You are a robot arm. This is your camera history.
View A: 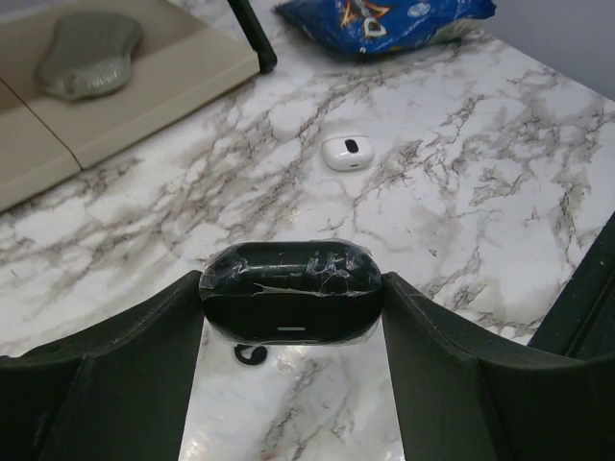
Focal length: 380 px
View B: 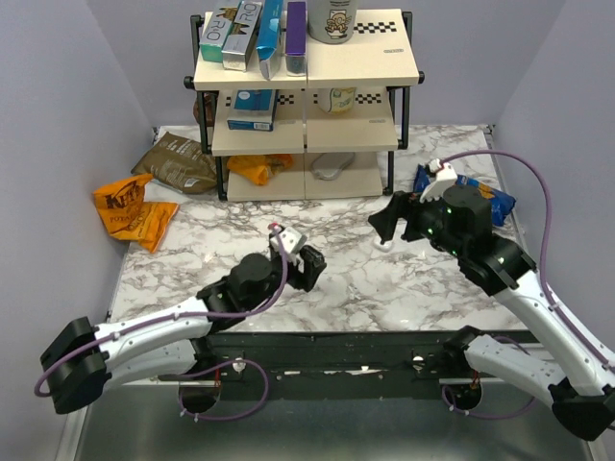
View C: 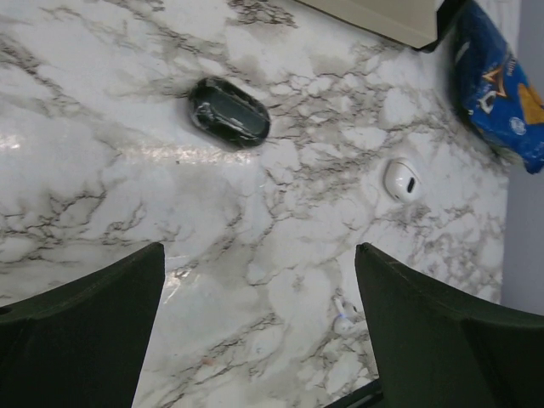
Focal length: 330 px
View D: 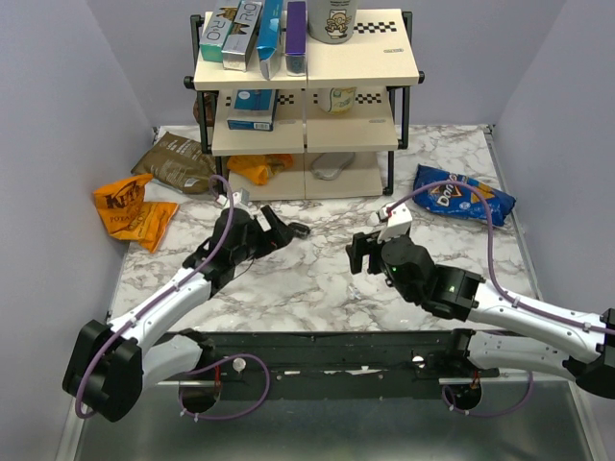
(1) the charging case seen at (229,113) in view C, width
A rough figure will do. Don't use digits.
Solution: four centimetres
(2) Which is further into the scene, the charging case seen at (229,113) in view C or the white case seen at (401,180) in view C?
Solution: the white case
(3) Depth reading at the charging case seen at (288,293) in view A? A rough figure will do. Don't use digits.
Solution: thirteen centimetres
